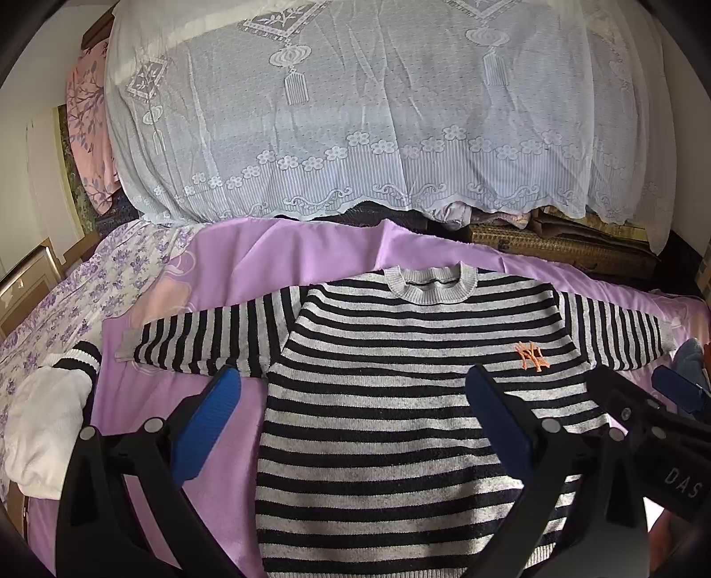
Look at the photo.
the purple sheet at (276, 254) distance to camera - 0.50 meters
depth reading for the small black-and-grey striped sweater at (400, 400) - 0.28 meters
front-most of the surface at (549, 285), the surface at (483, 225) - the surface at (549, 285)
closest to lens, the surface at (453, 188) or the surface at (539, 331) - the surface at (539, 331)
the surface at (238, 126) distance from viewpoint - 0.55 meters
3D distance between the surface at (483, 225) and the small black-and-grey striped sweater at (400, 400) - 0.51 meters
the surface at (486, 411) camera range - 0.08 meters
